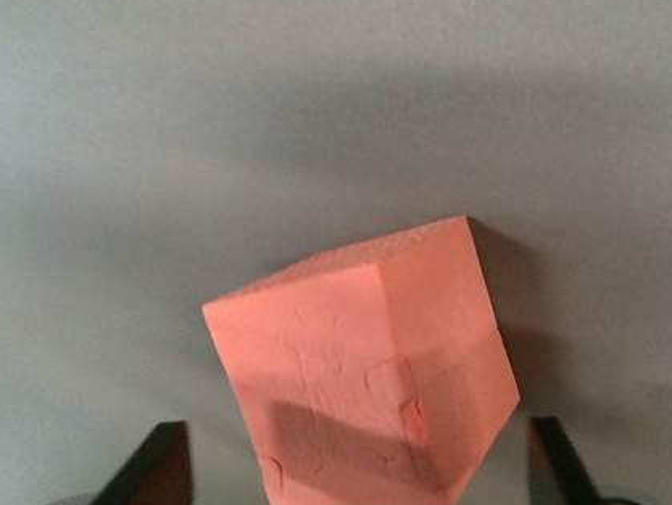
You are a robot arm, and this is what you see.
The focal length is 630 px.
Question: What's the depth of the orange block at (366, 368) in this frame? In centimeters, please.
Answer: I'd say 14.0 centimeters.

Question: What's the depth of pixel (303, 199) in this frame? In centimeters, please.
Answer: I'd say 21.1 centimeters.

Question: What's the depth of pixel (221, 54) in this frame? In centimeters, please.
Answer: I'd say 21.5 centimeters.

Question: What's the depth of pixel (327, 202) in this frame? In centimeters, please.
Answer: I'd say 20.6 centimeters.

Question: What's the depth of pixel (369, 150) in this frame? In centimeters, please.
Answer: I'd say 19.4 centimeters.

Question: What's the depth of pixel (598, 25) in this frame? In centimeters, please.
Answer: I'd say 15.5 centimeters.

